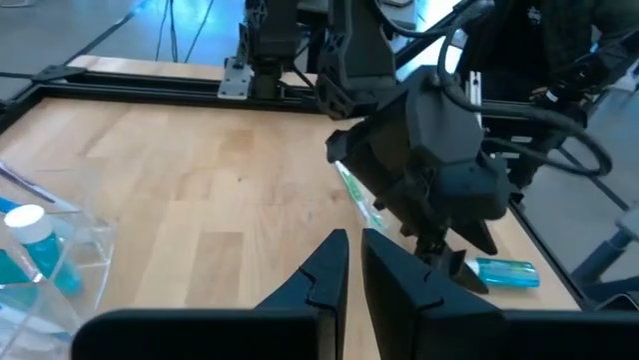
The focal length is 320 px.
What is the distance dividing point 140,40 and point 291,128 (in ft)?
9.865

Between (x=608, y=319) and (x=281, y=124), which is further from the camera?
(x=281, y=124)

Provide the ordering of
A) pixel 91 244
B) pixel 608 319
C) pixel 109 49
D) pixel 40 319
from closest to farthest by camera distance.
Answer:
pixel 608 319
pixel 40 319
pixel 91 244
pixel 109 49

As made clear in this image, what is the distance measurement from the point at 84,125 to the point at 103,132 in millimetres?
36

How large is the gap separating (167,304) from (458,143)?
0.946ft

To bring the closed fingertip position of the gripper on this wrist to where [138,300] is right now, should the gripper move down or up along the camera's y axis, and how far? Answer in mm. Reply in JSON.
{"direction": "down", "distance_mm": 89}

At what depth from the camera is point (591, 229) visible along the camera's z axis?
1644 millimetres

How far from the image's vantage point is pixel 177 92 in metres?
0.562

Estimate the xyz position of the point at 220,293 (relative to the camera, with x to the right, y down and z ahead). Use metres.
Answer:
(-0.099, 0.107, 0.313)

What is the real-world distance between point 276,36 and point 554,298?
1.676 ft

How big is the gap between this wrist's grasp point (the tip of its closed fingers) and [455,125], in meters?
0.165

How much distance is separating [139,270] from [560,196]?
84.85 inches

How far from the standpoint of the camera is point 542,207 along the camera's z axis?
1.735m

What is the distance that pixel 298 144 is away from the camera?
51.7 centimetres

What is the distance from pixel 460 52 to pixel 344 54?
0.414 m

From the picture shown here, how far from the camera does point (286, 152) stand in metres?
0.497

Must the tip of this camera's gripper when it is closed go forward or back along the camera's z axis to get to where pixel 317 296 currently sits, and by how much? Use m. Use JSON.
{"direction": "back", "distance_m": 0.047}

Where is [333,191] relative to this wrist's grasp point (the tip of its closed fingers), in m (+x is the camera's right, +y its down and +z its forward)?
(0.006, -0.008, 0.336)

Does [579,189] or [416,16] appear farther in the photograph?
[579,189]

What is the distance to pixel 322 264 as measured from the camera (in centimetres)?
7.8

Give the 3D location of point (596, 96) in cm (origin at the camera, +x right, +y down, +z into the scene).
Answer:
(55.3, -17.5, 64.4)

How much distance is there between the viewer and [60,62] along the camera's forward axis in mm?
2384

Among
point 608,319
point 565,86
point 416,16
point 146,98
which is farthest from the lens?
point 416,16

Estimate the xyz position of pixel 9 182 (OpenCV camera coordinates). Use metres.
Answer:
(-0.260, -0.001, 0.266)

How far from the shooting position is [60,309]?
25.0cm

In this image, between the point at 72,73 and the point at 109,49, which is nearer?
the point at 72,73

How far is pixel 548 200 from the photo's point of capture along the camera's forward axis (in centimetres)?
178.8
